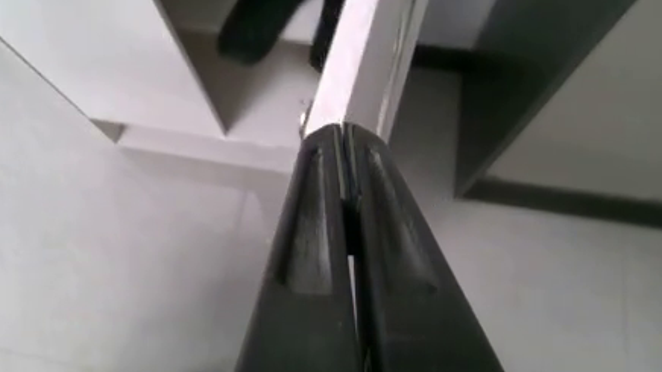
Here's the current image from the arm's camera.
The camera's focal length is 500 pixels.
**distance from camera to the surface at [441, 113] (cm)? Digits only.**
108.6

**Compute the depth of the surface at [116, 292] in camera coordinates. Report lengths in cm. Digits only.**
100.4

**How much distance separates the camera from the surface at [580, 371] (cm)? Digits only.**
97.5

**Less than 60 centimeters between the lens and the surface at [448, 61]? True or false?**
False

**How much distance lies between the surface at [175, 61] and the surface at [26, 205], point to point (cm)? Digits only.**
60.3

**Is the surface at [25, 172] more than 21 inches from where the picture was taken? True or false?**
True

